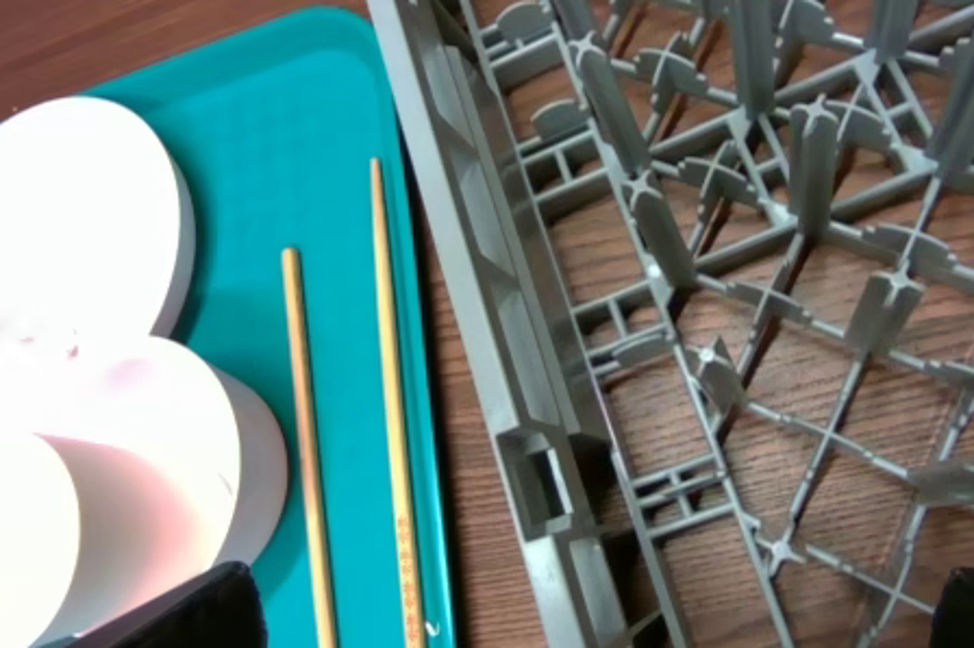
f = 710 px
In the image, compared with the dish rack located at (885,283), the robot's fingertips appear lower.
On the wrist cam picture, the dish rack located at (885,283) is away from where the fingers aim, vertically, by 11 mm up.
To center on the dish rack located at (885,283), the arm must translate right.
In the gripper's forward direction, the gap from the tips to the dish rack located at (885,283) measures 99 mm.
